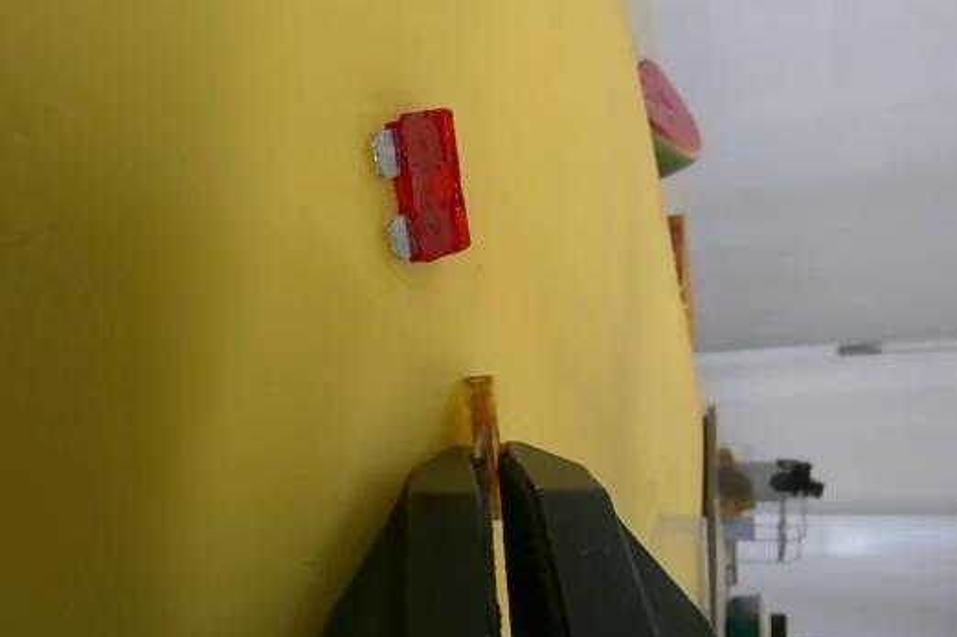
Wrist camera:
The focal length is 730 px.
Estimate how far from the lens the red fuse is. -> approximately 89 mm
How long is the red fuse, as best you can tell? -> approximately 18 mm
